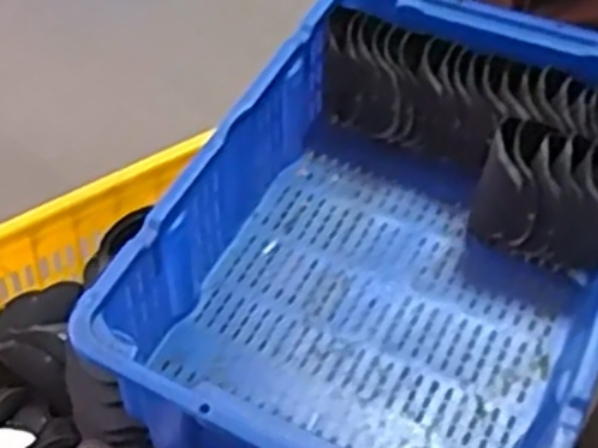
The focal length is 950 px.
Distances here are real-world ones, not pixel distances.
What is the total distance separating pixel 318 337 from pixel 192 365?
14.4 centimetres

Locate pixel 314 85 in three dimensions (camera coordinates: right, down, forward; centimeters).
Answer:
(1.8, -17.9, 124.4)

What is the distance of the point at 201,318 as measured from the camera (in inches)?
42.05

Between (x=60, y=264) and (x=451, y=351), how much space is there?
50.6 centimetres

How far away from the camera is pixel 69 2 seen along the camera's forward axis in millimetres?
2091

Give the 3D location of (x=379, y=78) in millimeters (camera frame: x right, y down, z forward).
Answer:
(97, -180, 1205)

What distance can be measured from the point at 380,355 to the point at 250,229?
8.82 inches

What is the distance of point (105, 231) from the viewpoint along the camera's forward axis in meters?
1.252

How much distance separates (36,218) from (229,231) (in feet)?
0.830

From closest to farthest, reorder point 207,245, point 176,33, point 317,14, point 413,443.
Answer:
point 413,443 < point 207,245 < point 317,14 < point 176,33

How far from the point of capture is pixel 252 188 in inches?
46.25

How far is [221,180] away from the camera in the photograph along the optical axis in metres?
1.083

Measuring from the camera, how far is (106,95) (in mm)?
1951

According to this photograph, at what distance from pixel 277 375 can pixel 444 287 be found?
227mm

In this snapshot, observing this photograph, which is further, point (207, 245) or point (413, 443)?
point (207, 245)

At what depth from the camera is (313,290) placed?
1.117 metres

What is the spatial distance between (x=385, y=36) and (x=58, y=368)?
0.571 meters

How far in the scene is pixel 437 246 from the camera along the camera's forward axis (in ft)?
3.823

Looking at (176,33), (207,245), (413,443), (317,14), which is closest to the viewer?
(413,443)

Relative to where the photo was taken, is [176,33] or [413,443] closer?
[413,443]

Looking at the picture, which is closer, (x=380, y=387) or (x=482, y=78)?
(x=380, y=387)

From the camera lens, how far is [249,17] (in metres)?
2.005

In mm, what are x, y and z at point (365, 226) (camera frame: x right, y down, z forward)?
(77, 3, 1180)
